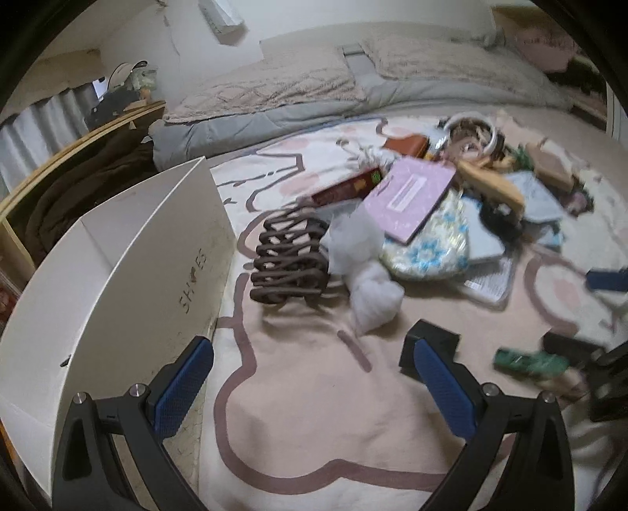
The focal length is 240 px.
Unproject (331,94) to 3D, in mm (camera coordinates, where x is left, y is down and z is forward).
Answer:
(-65, -561, 624)

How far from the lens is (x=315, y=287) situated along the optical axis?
6.40 inches

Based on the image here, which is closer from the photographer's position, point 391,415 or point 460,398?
point 460,398

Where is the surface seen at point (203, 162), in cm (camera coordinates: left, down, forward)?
(11.2, -11.1, 21.5)

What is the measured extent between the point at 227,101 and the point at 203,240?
70.3 cm

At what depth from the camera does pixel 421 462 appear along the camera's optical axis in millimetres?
89

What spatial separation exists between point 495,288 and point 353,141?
366mm

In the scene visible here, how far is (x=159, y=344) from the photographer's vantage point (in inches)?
4.82

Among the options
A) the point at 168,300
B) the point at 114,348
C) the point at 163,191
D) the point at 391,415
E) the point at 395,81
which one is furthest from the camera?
the point at 395,81

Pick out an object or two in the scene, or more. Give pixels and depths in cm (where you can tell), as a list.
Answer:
- white shoe box (118,275): 9.7 cm
- small black cube (436,338)

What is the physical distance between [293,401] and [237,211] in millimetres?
285

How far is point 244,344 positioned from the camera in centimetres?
17.5

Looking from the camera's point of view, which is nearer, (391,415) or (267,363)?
(391,415)

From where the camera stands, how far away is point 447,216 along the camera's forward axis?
167 millimetres

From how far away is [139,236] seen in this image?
11.8 cm

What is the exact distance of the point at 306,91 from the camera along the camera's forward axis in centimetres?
62.7

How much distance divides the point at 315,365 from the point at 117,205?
1.058 feet

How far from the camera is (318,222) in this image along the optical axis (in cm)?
19.3
